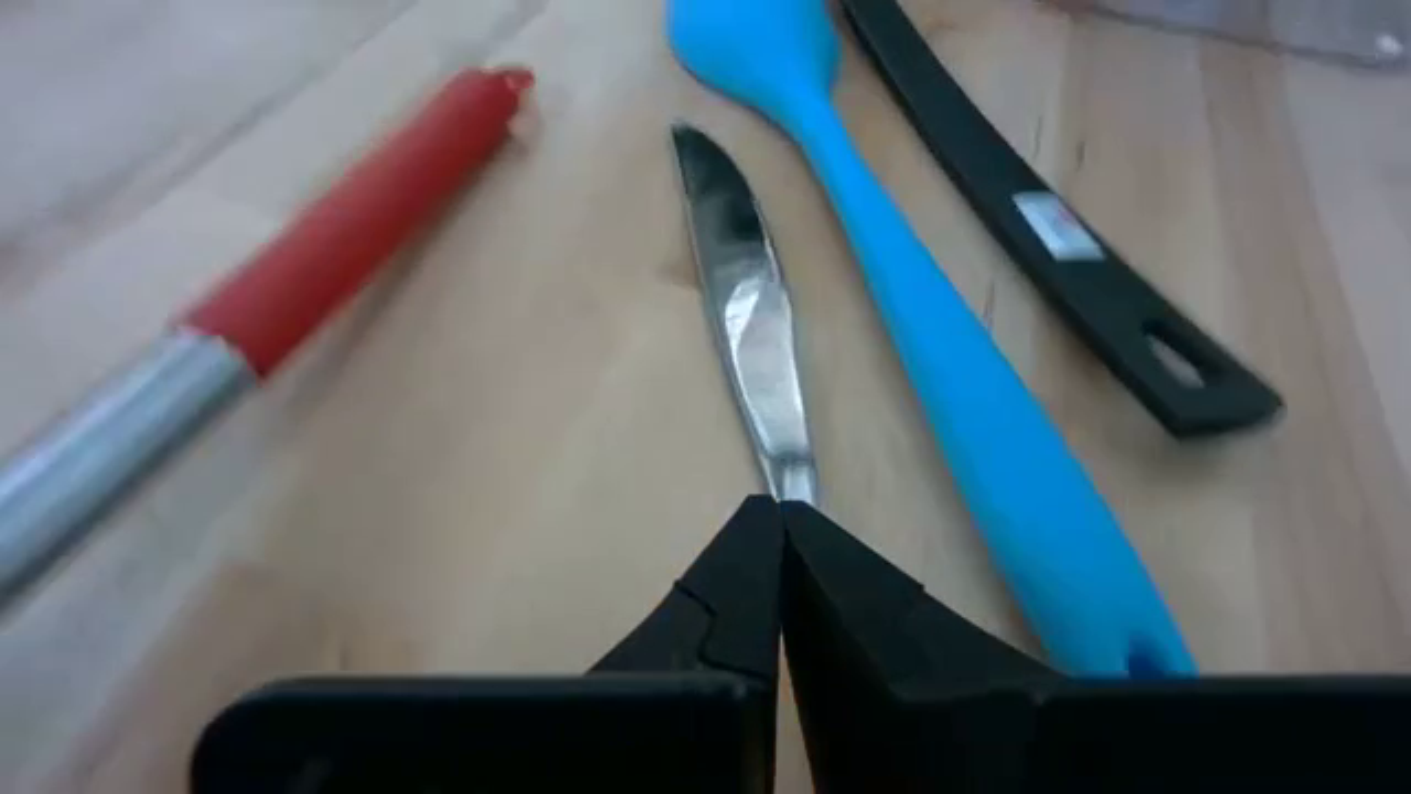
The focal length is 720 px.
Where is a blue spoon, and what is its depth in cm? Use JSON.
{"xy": [757, 45], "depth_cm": 21.4}
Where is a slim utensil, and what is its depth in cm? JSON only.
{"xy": [737, 263], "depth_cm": 16.8}
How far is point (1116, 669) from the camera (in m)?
0.108
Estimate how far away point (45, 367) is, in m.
0.154
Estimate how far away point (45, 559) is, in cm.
10.6
